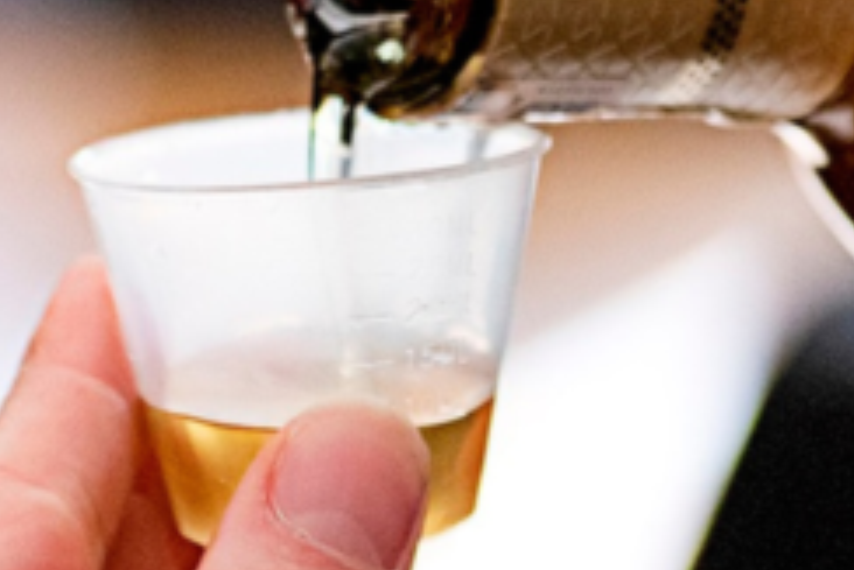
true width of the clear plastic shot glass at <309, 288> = 4.0 centimeters
